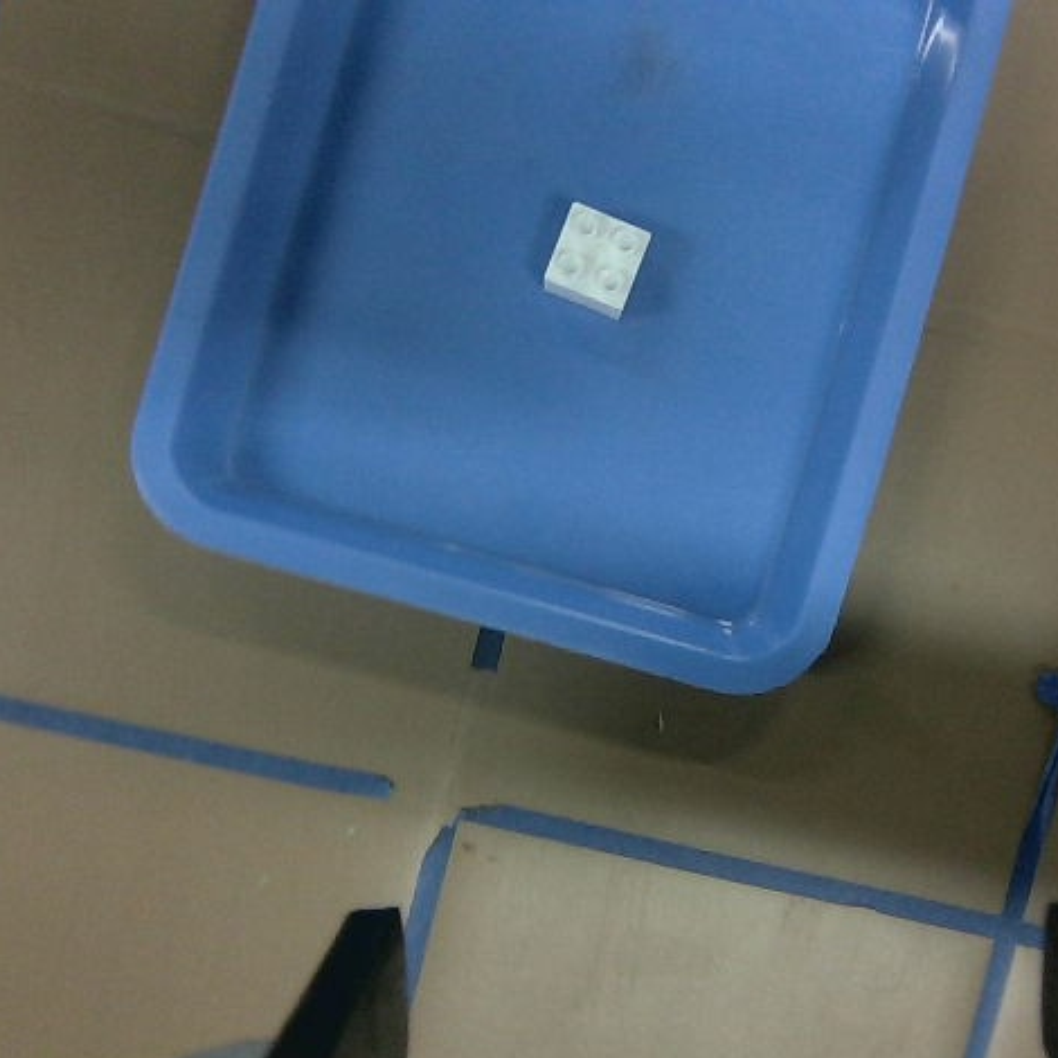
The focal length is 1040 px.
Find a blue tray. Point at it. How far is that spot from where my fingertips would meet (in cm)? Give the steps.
Where the fingertips would meet: at (728, 918), depth ≈ 16.0 cm
Blue tray: at (379, 417), depth ≈ 40.9 cm
Forward = object depth - fingertip depth = 40.9 - 16.0 = 24.9 cm
Right of the fingertips ≈ -11.9 cm
Down from the fingertips ≈ -10.6 cm
Straight-line distance = √(forward² + right² + down²) = √(24.9² + (-11.9)² + (-10.6)²) = 29.6 cm
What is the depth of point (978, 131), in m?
0.429
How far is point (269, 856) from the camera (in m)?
0.413
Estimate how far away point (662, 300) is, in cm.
41.8
